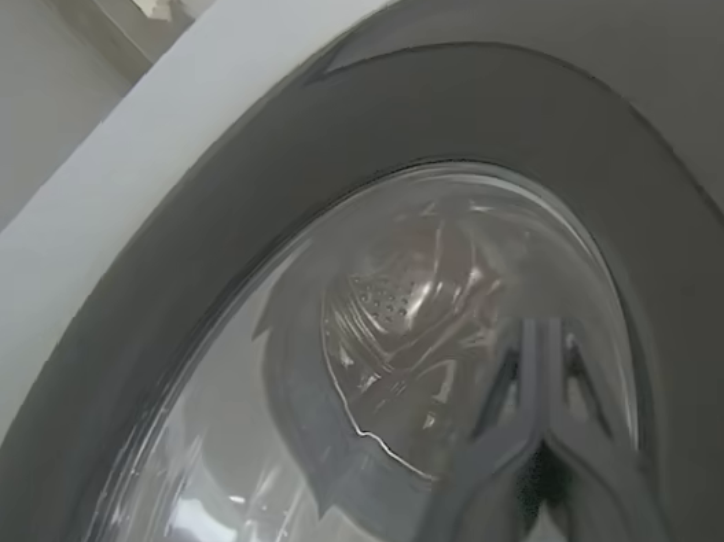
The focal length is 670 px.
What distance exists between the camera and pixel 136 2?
1157 millimetres

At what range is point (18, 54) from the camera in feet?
3.546

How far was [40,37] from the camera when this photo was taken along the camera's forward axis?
3.718ft

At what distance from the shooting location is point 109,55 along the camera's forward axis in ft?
3.837

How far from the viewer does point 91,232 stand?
0.444 meters

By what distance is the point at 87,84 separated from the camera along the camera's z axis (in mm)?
1156

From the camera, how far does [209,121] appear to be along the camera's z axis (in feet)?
1.317
